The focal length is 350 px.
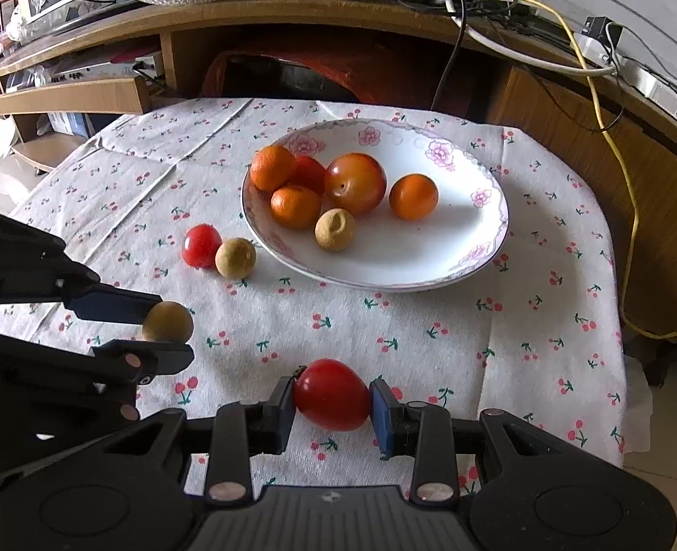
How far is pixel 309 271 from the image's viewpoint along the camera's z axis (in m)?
0.179

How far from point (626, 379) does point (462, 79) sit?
1.473 feet

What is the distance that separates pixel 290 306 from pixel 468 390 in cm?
11.2

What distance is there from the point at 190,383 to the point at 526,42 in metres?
0.378

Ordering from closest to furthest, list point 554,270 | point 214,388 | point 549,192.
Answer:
point 214,388
point 554,270
point 549,192

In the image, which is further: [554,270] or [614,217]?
[614,217]

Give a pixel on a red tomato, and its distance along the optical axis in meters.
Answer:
(332, 396), 0.124 meters

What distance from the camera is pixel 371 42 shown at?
38.5 cm

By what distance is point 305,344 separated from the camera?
0.191m

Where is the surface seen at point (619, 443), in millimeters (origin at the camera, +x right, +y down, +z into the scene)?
(171, 96, 144)

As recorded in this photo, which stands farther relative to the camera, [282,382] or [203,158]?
[203,158]

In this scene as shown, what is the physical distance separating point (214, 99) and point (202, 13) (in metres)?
0.119

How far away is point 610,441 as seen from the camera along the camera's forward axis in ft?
0.479

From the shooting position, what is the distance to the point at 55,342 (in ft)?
0.587

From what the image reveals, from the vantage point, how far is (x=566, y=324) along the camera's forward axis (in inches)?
7.87

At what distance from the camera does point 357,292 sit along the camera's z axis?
8.40 inches

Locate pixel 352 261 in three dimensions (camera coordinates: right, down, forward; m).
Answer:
(0.009, -0.009, 0.217)

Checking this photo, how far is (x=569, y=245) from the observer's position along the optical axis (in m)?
0.242
